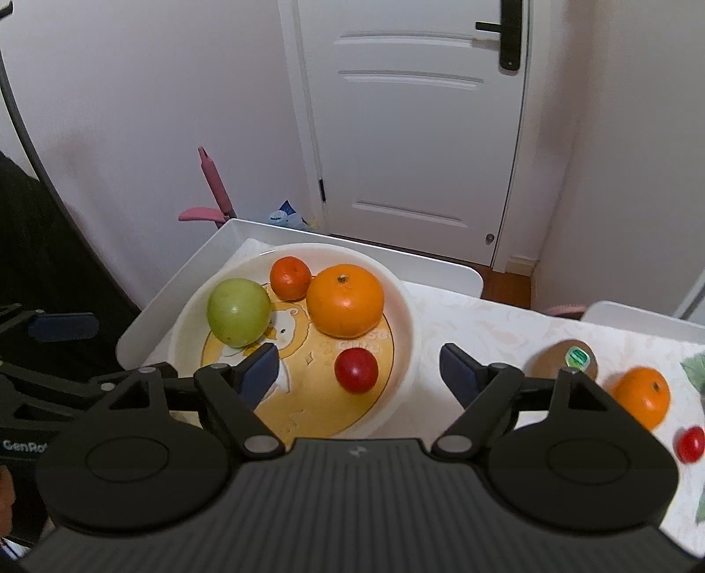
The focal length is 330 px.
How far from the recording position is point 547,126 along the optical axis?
831mm

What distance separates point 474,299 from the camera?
0.922ft

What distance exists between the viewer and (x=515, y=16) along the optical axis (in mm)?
623

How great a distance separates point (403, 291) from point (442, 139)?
0.93 meters

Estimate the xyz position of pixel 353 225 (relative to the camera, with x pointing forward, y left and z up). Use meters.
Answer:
(1.453, 0.019, 0.219)

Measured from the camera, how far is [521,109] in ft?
2.73

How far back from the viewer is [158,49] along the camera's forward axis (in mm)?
530

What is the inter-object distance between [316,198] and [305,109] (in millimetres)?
407

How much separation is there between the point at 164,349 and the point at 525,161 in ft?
3.60

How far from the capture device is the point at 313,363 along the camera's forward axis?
0.818ft

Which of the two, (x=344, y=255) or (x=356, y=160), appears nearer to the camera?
(x=344, y=255)

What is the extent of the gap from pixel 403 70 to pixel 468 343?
3.129 ft

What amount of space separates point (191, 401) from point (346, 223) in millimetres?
1405

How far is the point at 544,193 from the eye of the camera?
3.259 feet

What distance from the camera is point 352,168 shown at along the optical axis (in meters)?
1.24

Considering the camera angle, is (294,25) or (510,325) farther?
(294,25)

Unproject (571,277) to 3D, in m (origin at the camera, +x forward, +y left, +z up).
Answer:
(0.752, -0.577, -0.009)

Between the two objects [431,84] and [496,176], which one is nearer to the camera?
[431,84]

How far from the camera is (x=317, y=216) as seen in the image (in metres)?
1.47

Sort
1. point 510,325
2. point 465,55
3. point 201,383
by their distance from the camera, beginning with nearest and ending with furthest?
1. point 201,383
2. point 510,325
3. point 465,55

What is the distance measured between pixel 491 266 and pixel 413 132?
2.112 feet

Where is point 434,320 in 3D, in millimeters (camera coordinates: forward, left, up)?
(275, -66, -40)

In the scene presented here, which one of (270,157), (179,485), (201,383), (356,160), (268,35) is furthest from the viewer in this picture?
(356,160)
